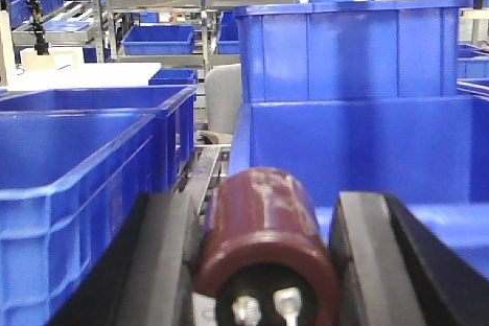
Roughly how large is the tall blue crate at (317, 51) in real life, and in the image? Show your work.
Real size: about 30.5 cm
Endpoints: (242, 55), (456, 46)
Size in pixels = sqrt((456 - 242)^2 + (55 - 46)^2) = 214 px
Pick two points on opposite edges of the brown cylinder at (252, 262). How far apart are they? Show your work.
Real size: about 2.4 cm
Endpoints: (201, 262), (329, 262)
Size in pixels = 329 - 201 = 128 px
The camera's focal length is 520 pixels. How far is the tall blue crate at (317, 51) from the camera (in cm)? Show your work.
Depth = focal length * real size / size in pixels = 520 * 30.5 / 214 = 74.1 cm
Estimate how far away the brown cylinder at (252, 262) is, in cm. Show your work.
Depth = focal length * real size / size in pixels = 520 * 2.4 / 128 = 9.8 cm
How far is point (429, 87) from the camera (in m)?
0.725
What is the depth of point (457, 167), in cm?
70.5
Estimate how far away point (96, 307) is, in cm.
7.8
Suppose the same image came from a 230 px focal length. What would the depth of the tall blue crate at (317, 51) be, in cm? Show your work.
Depth = focal length * real size / size in pixels = 230 * 30.5 / 214 = 32.8 cm
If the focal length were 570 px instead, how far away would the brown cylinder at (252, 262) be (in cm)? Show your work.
Depth = focal length * real size / size in pixels = 570 * 2.4 / 128 = 10.7 cm
